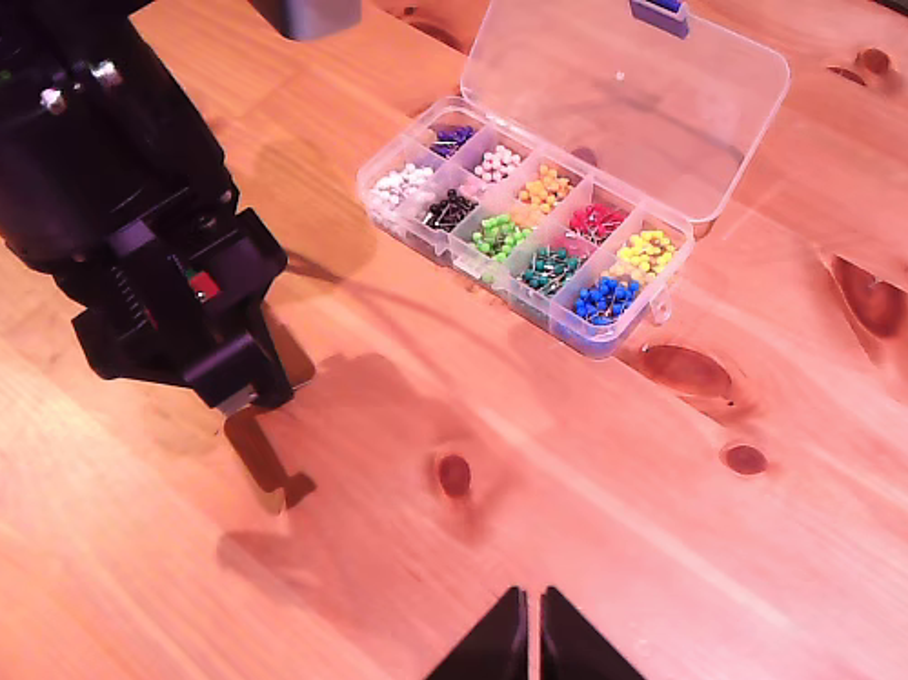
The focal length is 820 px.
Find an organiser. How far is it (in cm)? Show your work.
Pixel: (635, 99)
Edge pixels: (464, 68), (708, 220)
Apparent span = √((708 − 464)² + (220 − 68)²) = 287 px
Physical span ≈ 12.5 cm
Depth = focal length × physical span ÷ apparent span = 820 × 12.5 ÷ 287 = 35.7 cm
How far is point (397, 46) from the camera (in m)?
0.39
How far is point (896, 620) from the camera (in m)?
0.26
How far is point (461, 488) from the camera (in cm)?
28.5
